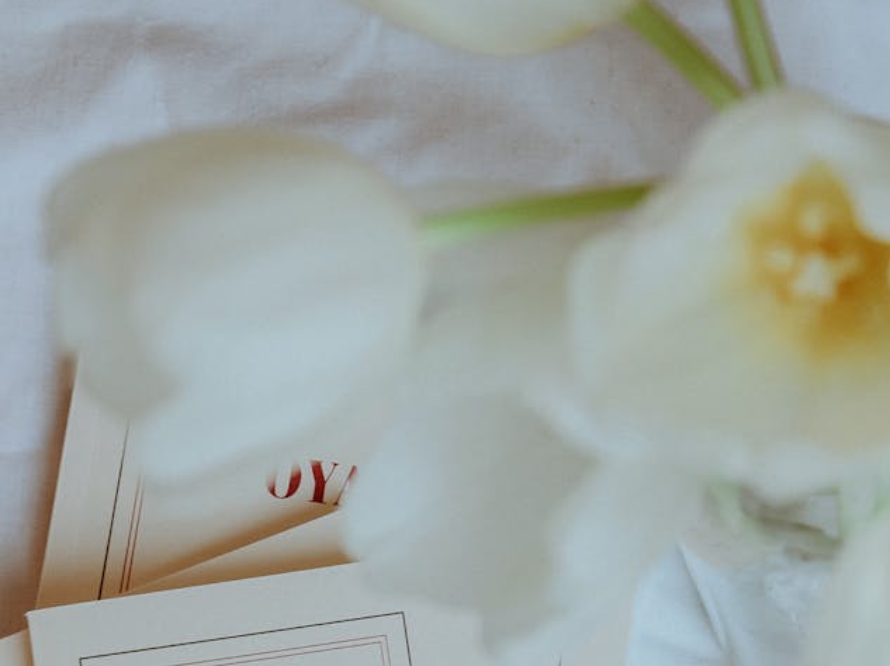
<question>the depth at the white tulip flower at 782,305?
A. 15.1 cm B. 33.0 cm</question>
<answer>B</answer>
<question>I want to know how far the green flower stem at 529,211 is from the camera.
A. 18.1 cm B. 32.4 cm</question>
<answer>B</answer>
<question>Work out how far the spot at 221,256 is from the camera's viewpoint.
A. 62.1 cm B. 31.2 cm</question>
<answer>B</answer>
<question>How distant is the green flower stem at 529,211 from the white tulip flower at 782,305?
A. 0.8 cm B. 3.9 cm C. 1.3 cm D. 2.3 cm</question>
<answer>B</answer>
